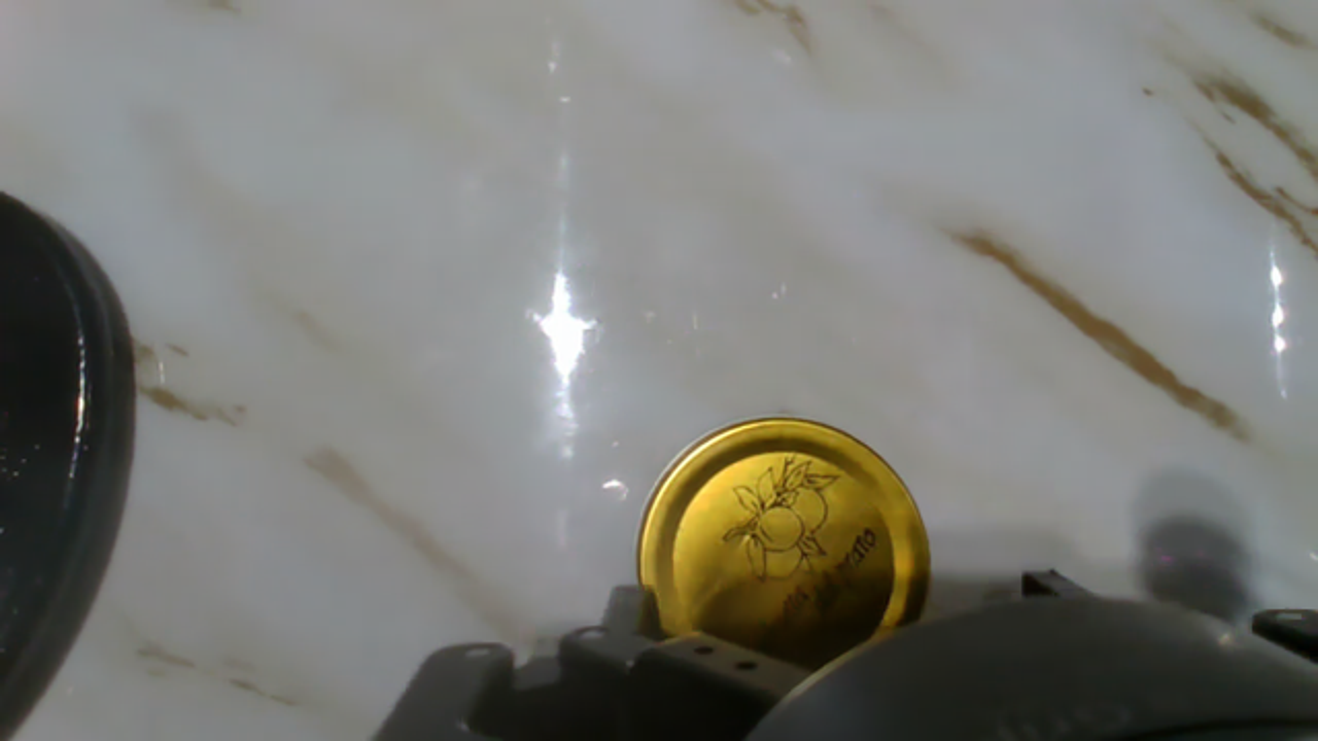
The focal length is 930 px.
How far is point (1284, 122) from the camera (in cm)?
25.1
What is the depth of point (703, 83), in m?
0.25
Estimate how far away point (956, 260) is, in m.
0.25
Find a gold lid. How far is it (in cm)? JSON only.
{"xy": [785, 542], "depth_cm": 22.4}
